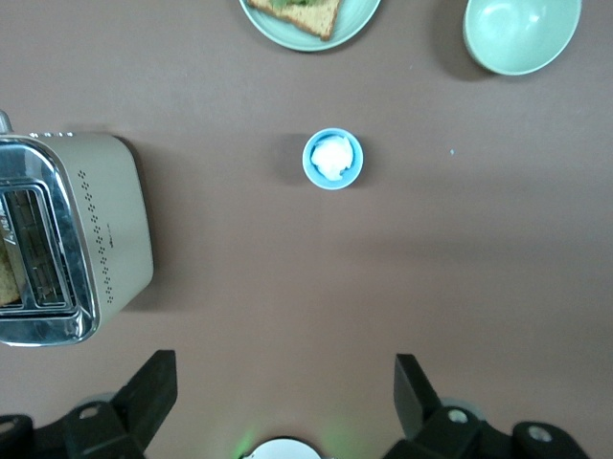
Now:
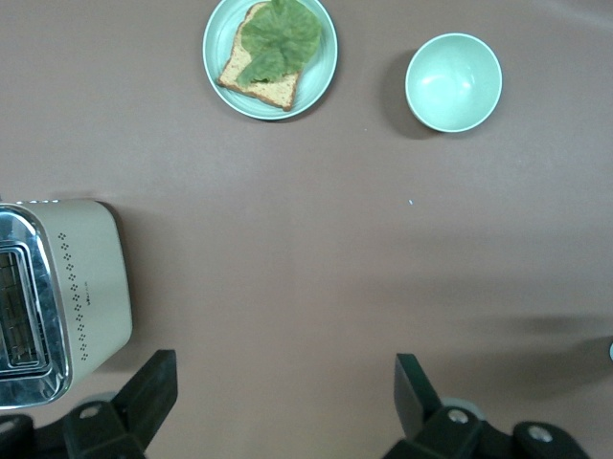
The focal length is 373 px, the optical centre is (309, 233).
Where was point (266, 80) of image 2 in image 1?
[304, 3]
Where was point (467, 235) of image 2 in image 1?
[509, 191]
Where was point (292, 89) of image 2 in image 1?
[333, 14]
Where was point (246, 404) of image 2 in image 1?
[267, 349]
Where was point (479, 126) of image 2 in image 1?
[541, 70]
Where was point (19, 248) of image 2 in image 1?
[38, 186]
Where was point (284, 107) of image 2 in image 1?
[323, 36]
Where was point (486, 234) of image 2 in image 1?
[529, 191]
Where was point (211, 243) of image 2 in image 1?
[235, 186]
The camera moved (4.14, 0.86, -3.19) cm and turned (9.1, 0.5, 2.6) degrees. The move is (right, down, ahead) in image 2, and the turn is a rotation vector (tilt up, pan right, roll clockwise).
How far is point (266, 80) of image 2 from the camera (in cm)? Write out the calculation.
In image 1: (304, 3)
Lens distortion: small
With the camera's turn undone = (304, 3) rotated by (-9.1, -0.5, -2.6) degrees = (293, 78)
Parallax in x = 293 - 266 = 27 px
Pixels from centre = 293 - 309 = -16 px
Depth = (focal length × move right - pixels from centre × move ahead) / parallax = (373 × 4.14 - (-16) × (-3.19)) / 27 = (1544.22 - 51.04) / 27 = 1493.18 / 27 = 55.3 cm
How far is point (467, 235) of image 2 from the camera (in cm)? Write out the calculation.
In image 1: (509, 191)
Lens distortion: small
With the camera's turn undone = (509, 191) rotated by (-9.1, -0.5, -2.6) degrees = (503, 242)
Parallax in x = 503 - 467 = 36 px
Pixels from centre = 503 - 309 = 194 px
Depth = (focal length × move right - pixels from centre × move ahead) / parallax = (373 × 4.14 - 194 × (-3.19)) / 36 = (1544.22 - (-618.86)) / 36 = 2163.08 / 36 = 60.1 cm
